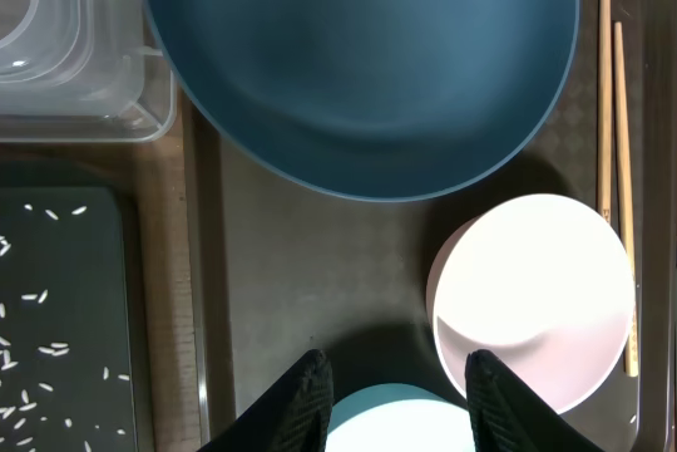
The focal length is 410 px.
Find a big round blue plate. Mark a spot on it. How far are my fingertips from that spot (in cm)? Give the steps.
Where the fingertips would meet: pixel (391, 371), depth ≈ 9.5 cm
Big round blue plate: pixel (383, 96), depth ≈ 23.4 cm
Ahead = object depth - fingertip depth = 23.4 - 9.5 = 13.9 cm
Right of the fingertips ≈ -0.6 cm
Down from the fingertips ≈ -10.9 cm
Distance = √(ahead² + right² + down²) = √(13.9² + (-0.6)² + (-10.9)²) = 17.7 cm
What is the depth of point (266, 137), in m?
0.192
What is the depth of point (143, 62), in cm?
20.2
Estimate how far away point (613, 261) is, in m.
0.233
